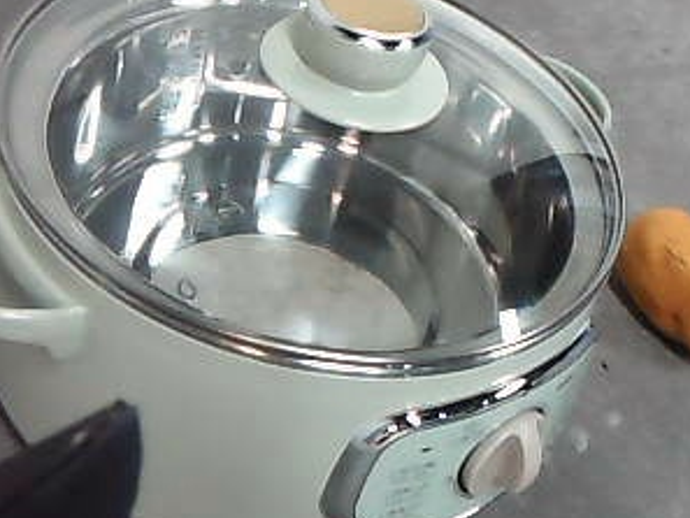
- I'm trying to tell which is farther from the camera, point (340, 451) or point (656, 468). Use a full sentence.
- Out of point (340, 451) and point (656, 468), the one further from the camera is point (656, 468).
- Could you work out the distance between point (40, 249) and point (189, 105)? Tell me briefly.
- Straight-line distance, point (40, 249) to point (189, 105): 138 millimeters.
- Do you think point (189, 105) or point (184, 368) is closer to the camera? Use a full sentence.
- Between point (189, 105) and point (184, 368), the one that comes first in depth is point (184, 368).
